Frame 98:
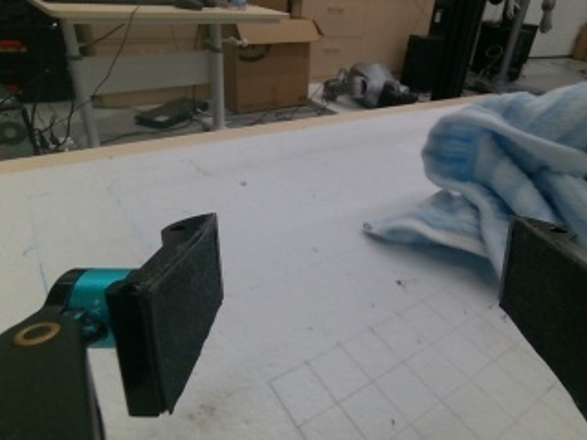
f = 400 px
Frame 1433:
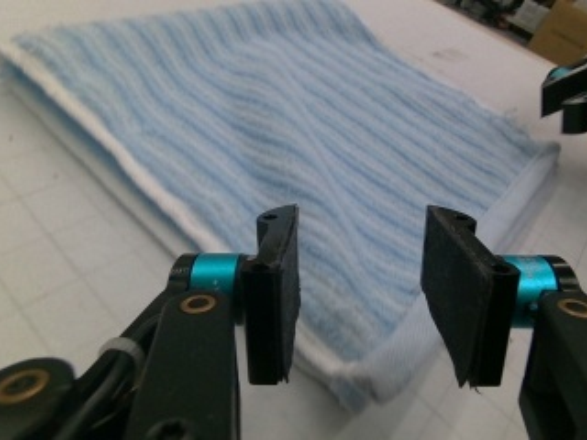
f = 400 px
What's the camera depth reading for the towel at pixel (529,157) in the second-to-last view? 22.6 centimetres
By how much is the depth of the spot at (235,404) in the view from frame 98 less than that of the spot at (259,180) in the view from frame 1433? 3.5 centimetres
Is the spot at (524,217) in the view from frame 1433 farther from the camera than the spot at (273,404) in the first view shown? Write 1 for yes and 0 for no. 1
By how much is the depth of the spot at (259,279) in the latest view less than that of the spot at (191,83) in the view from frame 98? 176.2 centimetres
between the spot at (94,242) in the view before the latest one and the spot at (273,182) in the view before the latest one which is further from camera The spot at (273,182) in the view before the latest one
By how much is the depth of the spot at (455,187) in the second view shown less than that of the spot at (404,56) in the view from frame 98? 282.4 centimetres
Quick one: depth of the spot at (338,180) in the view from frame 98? 34.4 centimetres
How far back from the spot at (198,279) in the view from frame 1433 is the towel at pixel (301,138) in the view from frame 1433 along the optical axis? 15.2 centimetres
